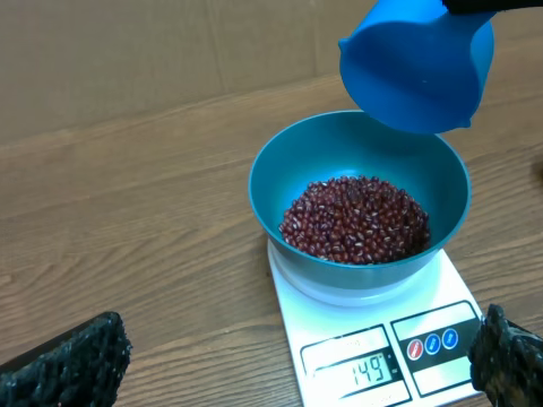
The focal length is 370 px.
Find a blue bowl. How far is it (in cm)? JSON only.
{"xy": [335, 145], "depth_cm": 35.5}
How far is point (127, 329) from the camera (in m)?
0.319
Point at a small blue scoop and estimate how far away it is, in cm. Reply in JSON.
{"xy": [417, 50], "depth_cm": 19.8}
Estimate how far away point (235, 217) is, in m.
0.399
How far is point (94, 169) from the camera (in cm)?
47.0
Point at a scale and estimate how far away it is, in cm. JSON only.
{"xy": [380, 339], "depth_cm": 28.0}
